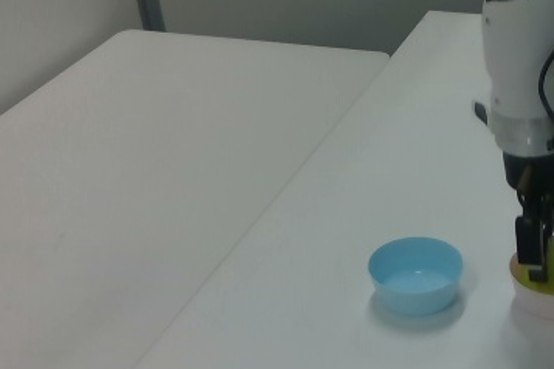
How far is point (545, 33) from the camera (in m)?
0.884
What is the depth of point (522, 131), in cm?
95.1
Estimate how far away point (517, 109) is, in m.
0.938
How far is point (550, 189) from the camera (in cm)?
100.1
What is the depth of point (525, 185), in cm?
100.3
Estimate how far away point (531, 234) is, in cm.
100.2
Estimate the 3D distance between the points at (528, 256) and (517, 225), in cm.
4.8
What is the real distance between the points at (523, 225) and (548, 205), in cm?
5.4
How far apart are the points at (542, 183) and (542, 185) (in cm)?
0.2
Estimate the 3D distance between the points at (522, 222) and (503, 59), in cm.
18.1
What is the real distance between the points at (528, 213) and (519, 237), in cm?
3.0
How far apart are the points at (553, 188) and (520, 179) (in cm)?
3.6
